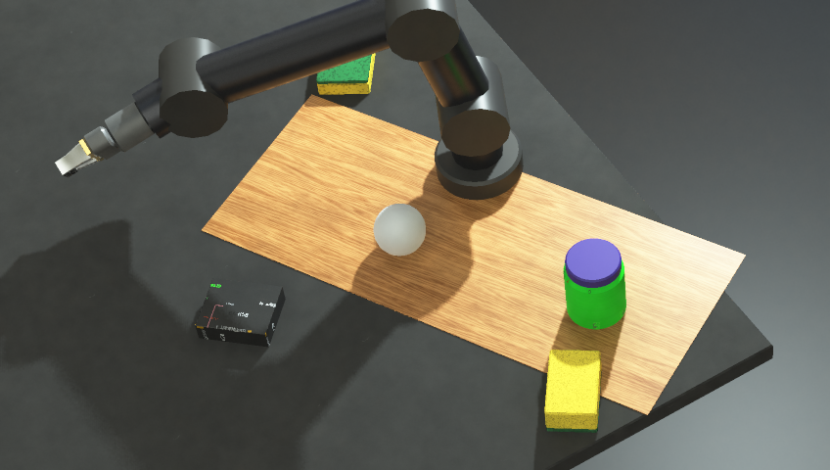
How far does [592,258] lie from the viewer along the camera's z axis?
7.943 feet

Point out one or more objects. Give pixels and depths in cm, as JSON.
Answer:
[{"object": "sponge", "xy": [573, 391], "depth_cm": 237.3}, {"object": "ball", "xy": [399, 229], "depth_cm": 253.4}]

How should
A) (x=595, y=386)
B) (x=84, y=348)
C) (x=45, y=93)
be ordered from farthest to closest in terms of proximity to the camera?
(x=45, y=93)
(x=84, y=348)
(x=595, y=386)

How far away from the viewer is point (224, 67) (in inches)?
99.47

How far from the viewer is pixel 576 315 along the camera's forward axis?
2461mm

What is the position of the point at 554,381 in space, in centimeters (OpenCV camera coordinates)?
(16.4, 17.3, 238.5)

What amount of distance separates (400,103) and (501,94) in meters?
0.24

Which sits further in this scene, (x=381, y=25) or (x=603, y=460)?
(x=603, y=460)

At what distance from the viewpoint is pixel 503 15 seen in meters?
3.87

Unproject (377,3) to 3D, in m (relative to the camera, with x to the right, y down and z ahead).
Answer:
(-0.045, -0.278, 2.426)

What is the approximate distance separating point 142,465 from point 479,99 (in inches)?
24.01

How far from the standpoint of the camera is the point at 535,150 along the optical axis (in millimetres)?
2674

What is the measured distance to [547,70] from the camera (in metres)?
3.76

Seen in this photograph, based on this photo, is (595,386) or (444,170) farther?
(444,170)

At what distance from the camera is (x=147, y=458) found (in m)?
2.43

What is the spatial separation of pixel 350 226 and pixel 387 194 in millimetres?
69

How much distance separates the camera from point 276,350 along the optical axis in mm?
2511

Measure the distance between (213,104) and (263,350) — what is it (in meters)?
0.32
